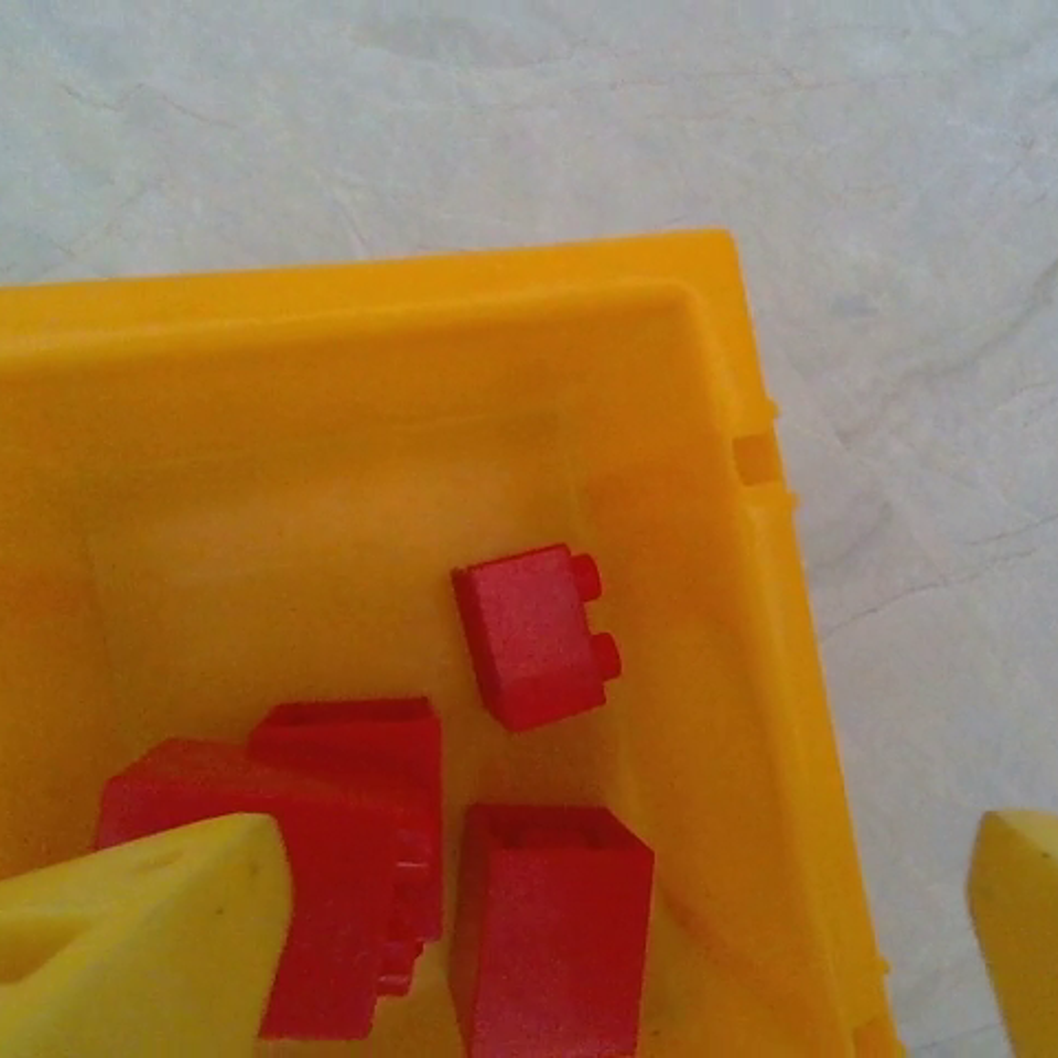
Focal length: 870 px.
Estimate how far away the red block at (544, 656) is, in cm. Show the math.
Physical size ~ 3.3 cm
Opposite edges: (519, 553), (560, 718)
Size in the image = sqrt((560 - 519)**2 + (718 - 553)**2) = 170 px
Depth = focal length * physical size / size in the image = 870 * 3.3 / 170 = 16.9 cm
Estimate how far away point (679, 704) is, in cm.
15.8
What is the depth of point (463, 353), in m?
0.131
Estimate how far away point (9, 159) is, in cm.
16.7
